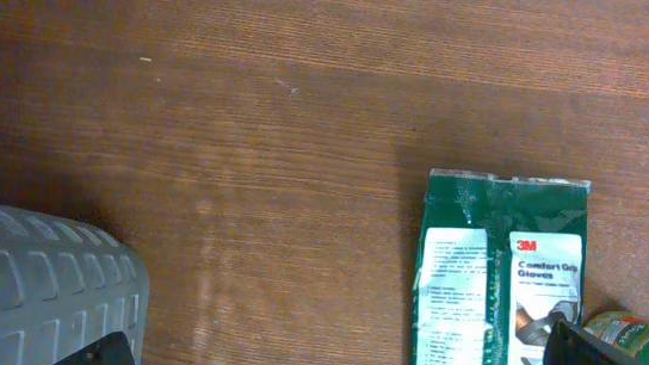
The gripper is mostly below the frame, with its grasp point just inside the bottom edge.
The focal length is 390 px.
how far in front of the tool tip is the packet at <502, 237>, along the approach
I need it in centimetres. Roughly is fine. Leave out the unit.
19
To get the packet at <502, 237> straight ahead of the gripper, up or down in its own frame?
down
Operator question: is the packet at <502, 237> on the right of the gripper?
yes
